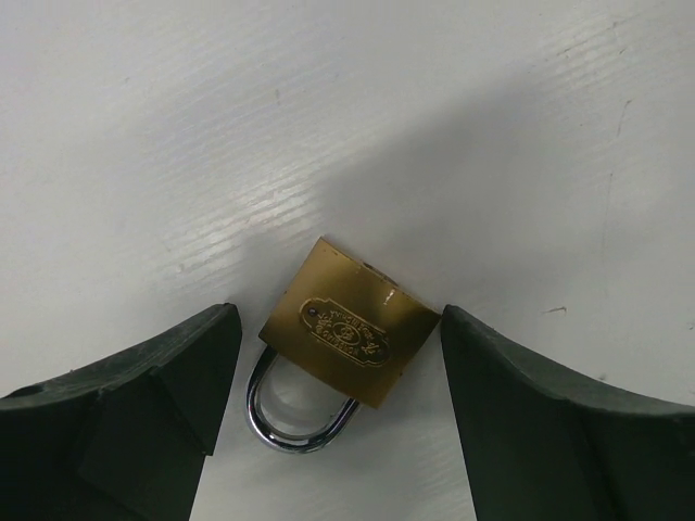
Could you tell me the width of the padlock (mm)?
47 millimetres
